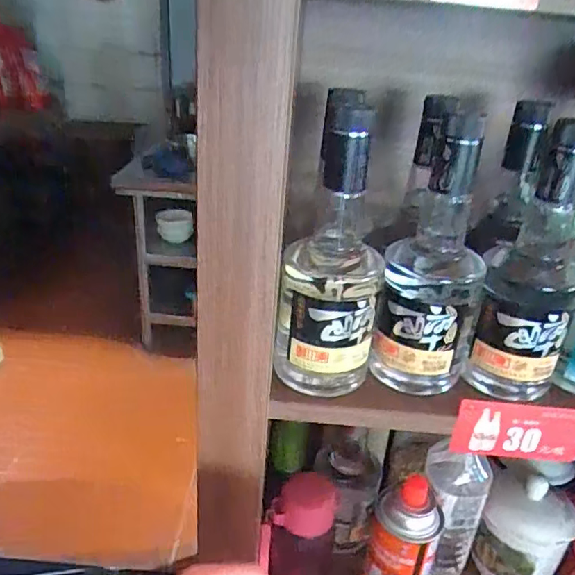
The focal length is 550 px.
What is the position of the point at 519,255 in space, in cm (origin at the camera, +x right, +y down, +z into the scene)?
(19.1, -2.6, 45.0)

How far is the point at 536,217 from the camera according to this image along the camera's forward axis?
0.440 m

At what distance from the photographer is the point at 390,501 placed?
54.1 cm

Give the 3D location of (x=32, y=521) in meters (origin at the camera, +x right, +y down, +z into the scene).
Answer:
(-0.858, 0.787, 1.841)

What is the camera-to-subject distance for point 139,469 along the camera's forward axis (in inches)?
75.36

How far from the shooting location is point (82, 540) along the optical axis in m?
1.863

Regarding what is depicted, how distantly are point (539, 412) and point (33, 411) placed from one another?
6.762 feet

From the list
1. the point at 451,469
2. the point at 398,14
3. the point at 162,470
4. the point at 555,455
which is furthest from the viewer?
the point at 162,470

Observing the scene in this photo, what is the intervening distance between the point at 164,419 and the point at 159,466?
0.166 meters

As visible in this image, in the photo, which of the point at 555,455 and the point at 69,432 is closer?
the point at 555,455

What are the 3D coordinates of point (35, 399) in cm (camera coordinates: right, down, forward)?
(-98.3, 43.8, 213.4)

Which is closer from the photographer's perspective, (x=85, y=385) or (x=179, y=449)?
(x=179, y=449)

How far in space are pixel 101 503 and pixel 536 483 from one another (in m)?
1.659

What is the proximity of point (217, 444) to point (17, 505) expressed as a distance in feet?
5.670

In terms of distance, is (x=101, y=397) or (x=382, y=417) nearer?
(x=382, y=417)

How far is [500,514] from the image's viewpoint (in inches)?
23.90

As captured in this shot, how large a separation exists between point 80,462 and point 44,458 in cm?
12.8

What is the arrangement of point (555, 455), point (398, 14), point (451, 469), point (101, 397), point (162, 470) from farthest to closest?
point (101, 397), point (162, 470), point (451, 469), point (555, 455), point (398, 14)

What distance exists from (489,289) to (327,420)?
0.175 m

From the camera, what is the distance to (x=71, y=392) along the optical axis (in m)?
2.161

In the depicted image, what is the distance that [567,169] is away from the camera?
402 millimetres

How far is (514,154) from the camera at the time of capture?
50.4cm

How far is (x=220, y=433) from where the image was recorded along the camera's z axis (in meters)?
0.457
